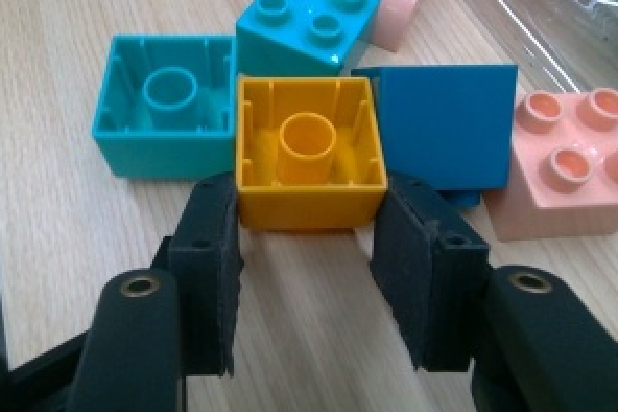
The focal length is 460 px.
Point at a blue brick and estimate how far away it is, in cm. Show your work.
Location: (445, 126)
Endpoints: (380, 133), (509, 131)
Apparent span = sqrt((509 - 380)^2 + (133 - 131)^2) = 129 px
Real span: about 2.6 cm
Depth = focal length * real span / apparent span = 460 * 2.6 / 129 = 9.3 cm
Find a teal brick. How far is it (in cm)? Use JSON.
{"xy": [165, 105], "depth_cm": 11.0}
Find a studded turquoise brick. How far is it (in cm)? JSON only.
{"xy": [305, 15], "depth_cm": 12.7}
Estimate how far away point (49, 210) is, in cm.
11.6
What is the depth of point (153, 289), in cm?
6.3
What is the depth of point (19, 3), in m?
0.15
